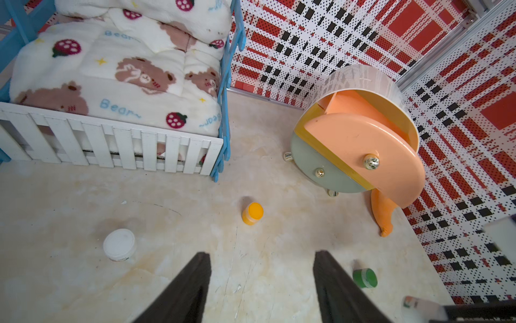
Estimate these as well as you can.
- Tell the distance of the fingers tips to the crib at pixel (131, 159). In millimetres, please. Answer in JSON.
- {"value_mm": 290}
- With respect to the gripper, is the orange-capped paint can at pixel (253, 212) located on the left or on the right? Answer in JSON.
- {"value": "left"}
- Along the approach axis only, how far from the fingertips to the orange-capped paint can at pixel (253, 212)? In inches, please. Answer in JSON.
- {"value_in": 7.7}
